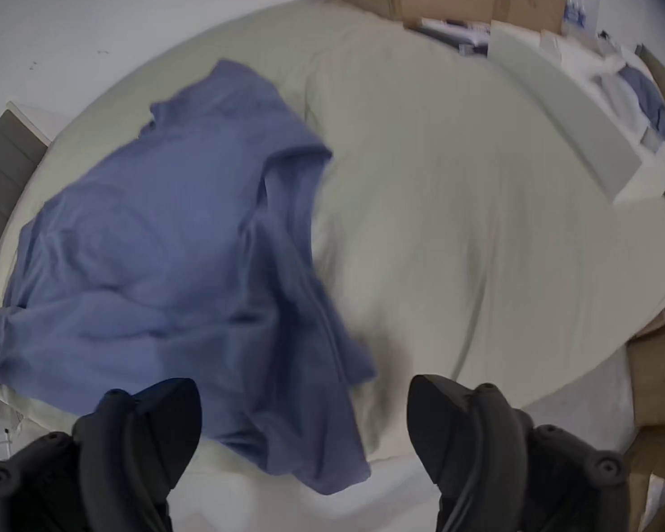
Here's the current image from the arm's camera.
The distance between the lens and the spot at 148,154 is 0.24 metres.
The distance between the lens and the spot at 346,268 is 0.16 metres.
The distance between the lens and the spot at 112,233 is 0.20 metres.
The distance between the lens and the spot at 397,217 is 0.17 metres.
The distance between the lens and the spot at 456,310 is 0.14 metres.
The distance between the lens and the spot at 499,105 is 0.21 metres.
